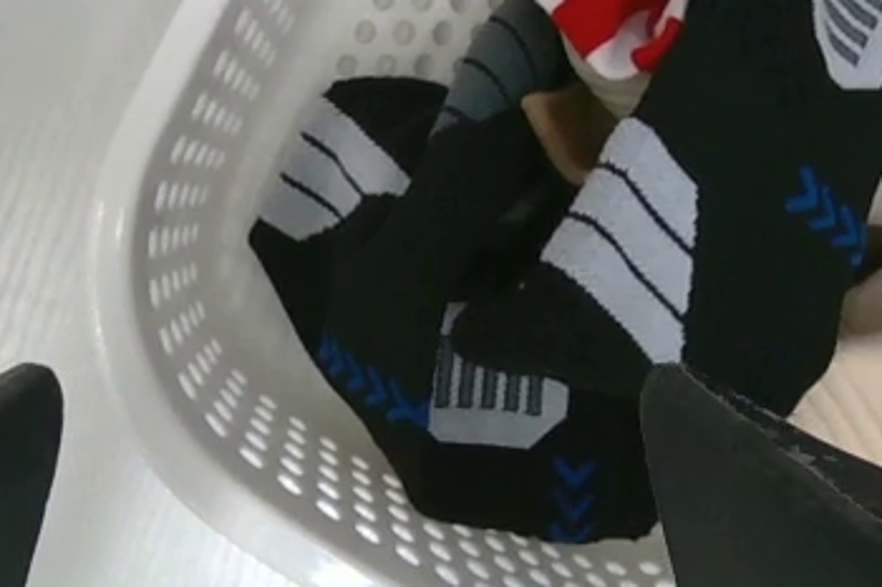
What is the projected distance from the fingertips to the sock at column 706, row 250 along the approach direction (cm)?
7.6 centimetres
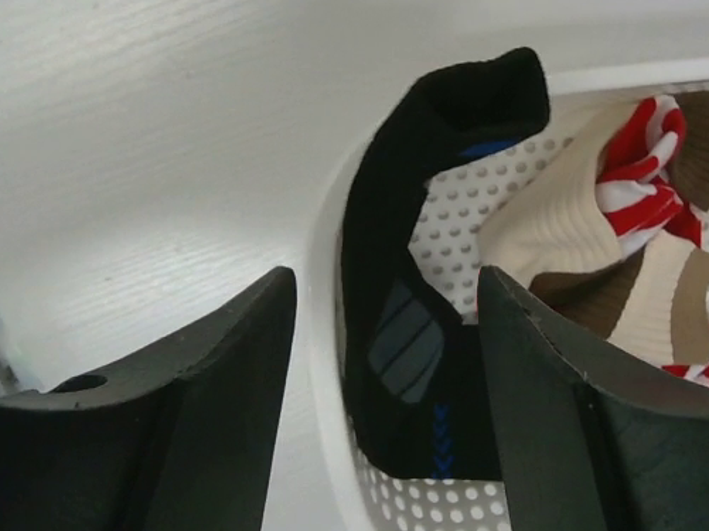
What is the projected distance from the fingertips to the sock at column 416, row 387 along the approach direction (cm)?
2.8 centimetres
